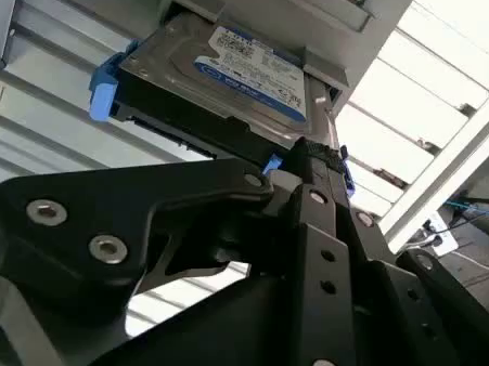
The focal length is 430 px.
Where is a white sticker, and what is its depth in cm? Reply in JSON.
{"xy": [248, 66], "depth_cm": 23.0}
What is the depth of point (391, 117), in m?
0.336
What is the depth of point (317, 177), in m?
0.140
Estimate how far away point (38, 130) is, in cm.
34.8
